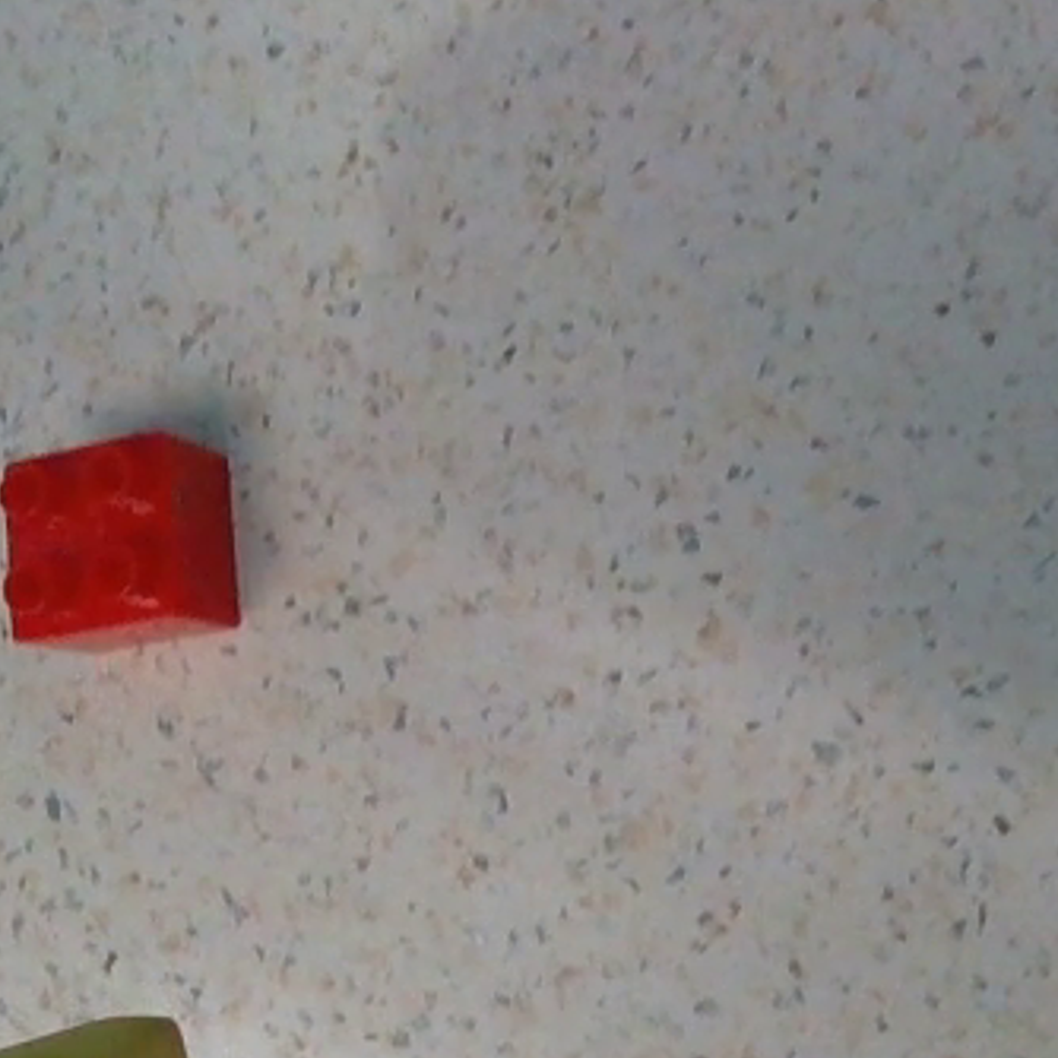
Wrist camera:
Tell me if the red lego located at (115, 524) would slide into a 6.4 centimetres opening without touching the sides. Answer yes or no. Yes.
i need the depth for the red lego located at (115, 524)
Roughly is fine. Around 20 centimetres.
